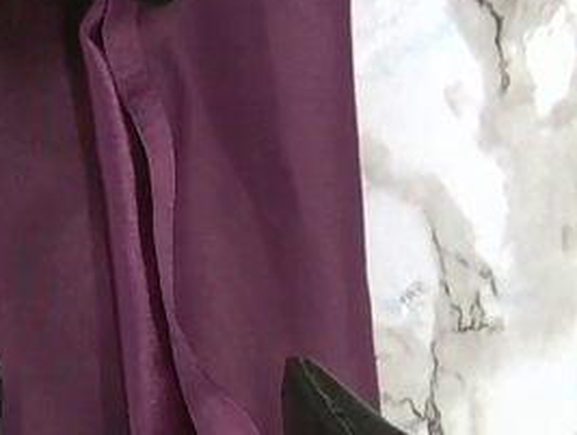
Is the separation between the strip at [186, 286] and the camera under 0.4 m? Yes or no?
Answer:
Yes
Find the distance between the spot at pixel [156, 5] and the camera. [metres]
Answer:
0.172 m
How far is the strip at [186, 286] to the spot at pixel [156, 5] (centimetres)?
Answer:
6.1 cm
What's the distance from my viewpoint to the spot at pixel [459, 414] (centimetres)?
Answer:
22.4 cm
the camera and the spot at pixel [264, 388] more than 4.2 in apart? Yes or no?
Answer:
Yes
